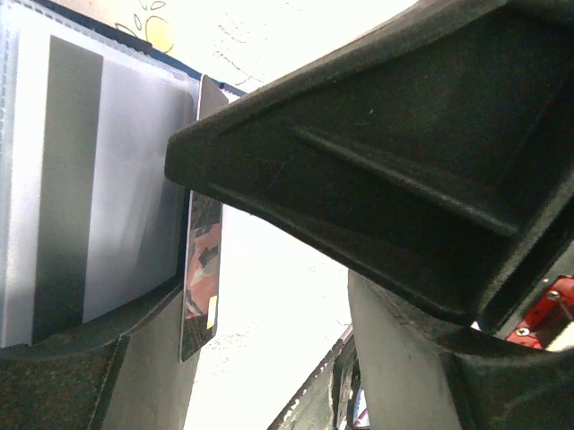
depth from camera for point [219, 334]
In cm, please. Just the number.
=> 17.4
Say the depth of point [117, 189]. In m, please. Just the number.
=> 0.089
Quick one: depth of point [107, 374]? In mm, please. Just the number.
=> 62
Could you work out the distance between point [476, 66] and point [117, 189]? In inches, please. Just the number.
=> 3.1
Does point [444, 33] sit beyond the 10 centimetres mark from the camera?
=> No
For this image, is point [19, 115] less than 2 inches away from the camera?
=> No
